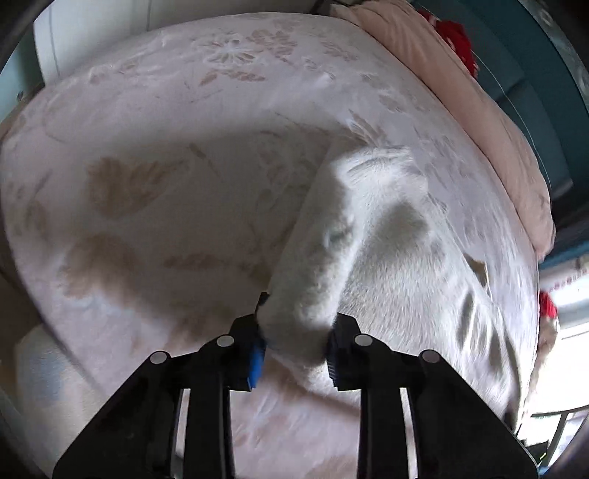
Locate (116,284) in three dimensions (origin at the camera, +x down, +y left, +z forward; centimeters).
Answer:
(2.9, 11.8, 11.4)

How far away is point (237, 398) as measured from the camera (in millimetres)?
126

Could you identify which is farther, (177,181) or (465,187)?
(465,187)

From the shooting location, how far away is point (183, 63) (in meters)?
0.180

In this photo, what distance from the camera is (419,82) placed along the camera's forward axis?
20.98 inches

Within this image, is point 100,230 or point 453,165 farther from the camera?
point 453,165

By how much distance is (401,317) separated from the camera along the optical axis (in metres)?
0.182

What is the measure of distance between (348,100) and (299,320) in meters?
0.314

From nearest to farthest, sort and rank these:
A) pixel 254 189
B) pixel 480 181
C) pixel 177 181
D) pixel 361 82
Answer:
1. pixel 177 181
2. pixel 254 189
3. pixel 361 82
4. pixel 480 181

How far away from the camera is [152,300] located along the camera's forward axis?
12.3cm

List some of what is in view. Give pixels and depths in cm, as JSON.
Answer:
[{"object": "folded cream sweater", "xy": [386, 235], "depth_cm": 20.2}, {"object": "bed", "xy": [184, 129], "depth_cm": 16.3}]

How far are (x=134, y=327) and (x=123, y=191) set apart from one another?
0.097 meters

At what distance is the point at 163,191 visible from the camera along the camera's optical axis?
143 millimetres

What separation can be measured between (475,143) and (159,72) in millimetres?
1005

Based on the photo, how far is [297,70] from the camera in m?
0.256

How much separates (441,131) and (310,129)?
43.6 centimetres

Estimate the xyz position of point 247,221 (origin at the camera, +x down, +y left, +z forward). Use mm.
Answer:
(-14, 35, 167)

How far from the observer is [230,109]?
18.9 centimetres
